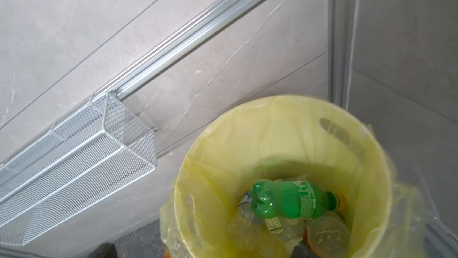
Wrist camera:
Measured against the claw, the green bottle near column 292, row 199 lies right.
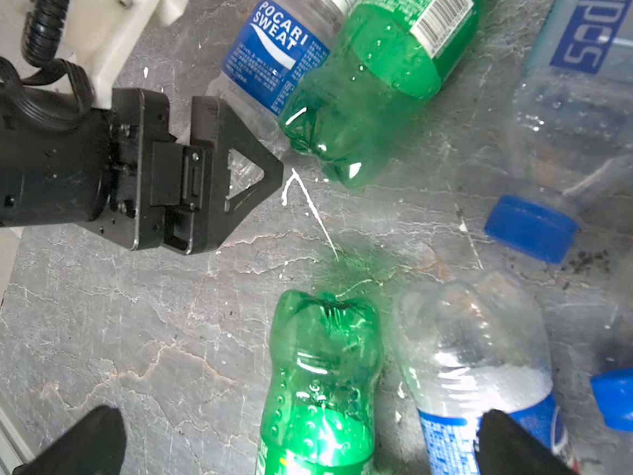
Measured against the claw, the green bottle lies right.
